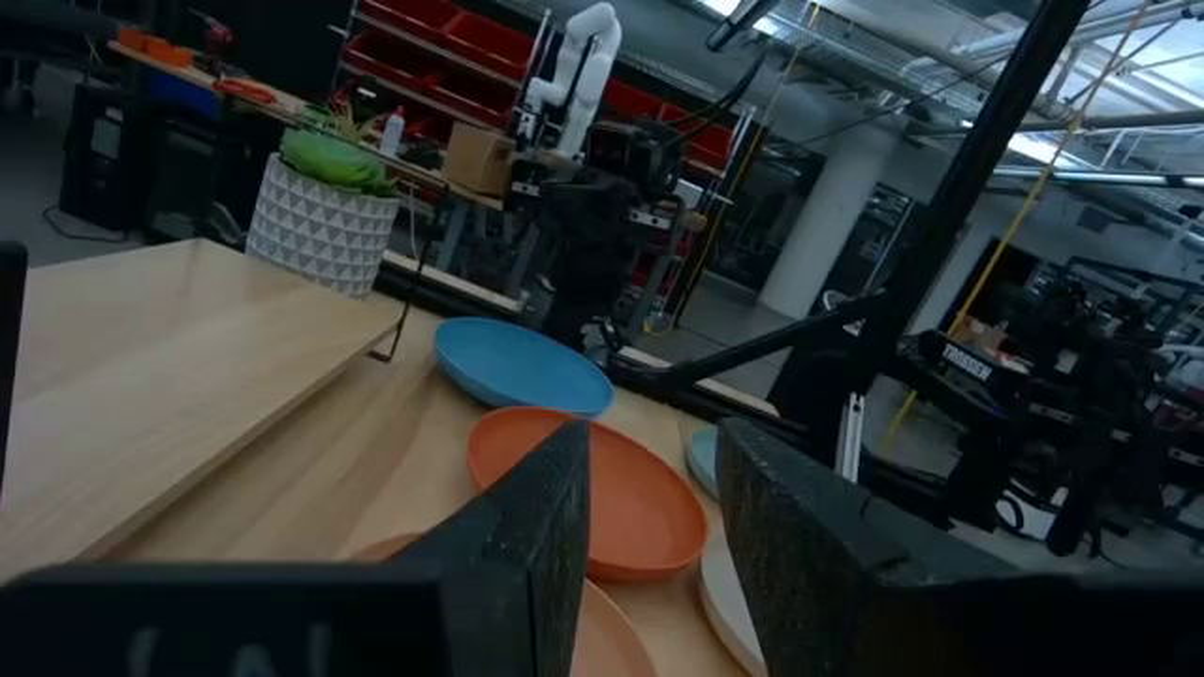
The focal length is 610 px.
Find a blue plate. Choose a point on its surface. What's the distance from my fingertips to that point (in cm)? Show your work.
Where the fingertips would meet: at (663, 451), depth ≈ 11.0 cm
Blue plate: at (512, 367), depth ≈ 65.3 cm
Ahead = object depth - fingertip depth = 65.3 - 11.0 = 54.3 cm
Right of the fingertips ≈ -11.1 cm
Down from the fingertips ≈ 0.5 cm
Distance = sqrt(ahead^2 + right^2 + down^2) = sqrt(54.3^2 + (-11.1)^2 + 0.5^2) = 55.4 cm
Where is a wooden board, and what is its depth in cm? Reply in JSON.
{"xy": [181, 339], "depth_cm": 38.4}
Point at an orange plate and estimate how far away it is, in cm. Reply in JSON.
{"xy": [646, 510], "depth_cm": 50.6}
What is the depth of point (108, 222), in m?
2.422
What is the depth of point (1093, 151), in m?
4.511
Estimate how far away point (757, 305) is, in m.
5.232
